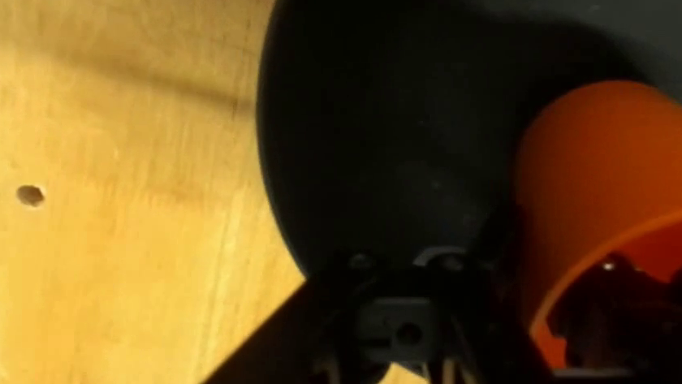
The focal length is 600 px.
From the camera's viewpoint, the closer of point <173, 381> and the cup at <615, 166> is the cup at <615, 166>.
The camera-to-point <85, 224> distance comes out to 24.1 cm.
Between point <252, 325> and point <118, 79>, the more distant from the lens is point <252, 325>.
